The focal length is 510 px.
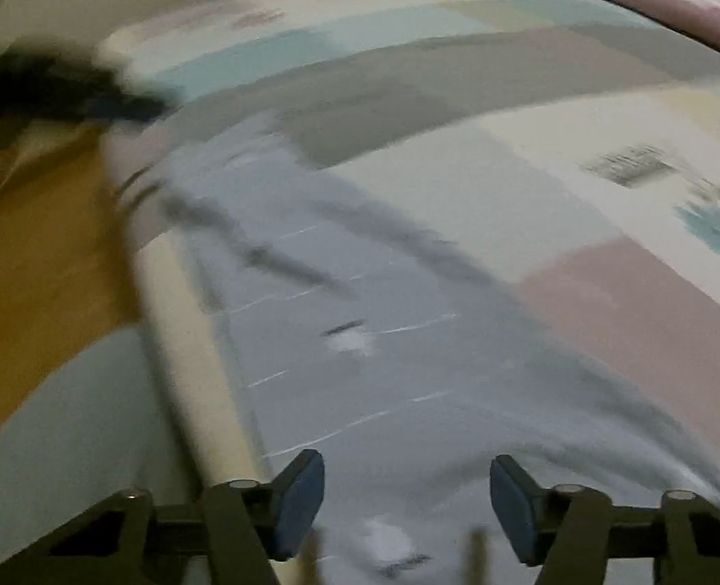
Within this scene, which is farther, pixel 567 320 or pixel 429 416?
pixel 567 320

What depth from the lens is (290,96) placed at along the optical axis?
0.493 meters

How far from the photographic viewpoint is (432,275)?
10.88 inches

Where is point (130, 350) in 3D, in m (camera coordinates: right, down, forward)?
(-0.165, 0.038, 0.340)

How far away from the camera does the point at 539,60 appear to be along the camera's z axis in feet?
1.809

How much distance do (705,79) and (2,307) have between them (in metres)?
1.552

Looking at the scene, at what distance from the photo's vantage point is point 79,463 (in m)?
0.279

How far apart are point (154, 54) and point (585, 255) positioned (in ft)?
2.333

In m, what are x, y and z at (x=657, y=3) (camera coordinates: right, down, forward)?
(0.571, -0.607, 0.780)

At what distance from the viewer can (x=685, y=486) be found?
0.569 feet

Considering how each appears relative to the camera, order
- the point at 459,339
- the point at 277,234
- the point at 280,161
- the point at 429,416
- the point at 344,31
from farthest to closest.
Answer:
the point at 344,31
the point at 280,161
the point at 277,234
the point at 459,339
the point at 429,416

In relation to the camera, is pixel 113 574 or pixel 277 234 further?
pixel 277 234

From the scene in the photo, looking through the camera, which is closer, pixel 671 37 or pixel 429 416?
pixel 429 416

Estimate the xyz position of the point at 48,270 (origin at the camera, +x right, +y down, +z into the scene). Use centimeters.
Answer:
(-82.7, -7.9, 117.4)

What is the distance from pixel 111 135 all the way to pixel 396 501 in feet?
1.556

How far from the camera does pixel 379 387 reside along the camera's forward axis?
0.229 metres

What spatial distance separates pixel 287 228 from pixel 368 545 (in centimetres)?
20.3

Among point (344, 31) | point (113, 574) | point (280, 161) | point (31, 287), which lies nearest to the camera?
point (113, 574)

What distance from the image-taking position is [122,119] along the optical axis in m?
0.319

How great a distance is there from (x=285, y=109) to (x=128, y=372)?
0.283 metres

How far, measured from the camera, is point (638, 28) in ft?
2.382

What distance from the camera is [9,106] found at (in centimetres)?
24.5

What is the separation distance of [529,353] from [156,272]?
233 millimetres
